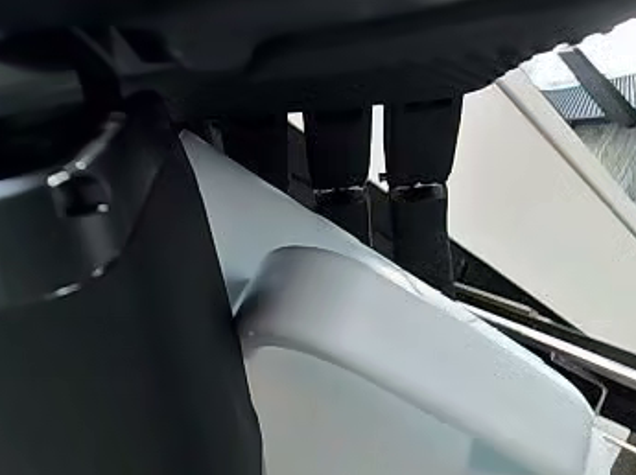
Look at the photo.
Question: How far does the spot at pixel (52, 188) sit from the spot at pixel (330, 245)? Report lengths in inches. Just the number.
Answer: 2

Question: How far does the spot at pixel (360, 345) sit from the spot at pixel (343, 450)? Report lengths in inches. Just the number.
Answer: 1

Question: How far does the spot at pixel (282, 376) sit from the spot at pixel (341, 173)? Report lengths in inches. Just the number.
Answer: 3

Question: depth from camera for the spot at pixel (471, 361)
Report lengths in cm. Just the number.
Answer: 9

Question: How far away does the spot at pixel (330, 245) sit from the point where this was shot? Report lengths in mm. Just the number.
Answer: 93

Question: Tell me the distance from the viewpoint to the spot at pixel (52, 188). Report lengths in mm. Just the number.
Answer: 49

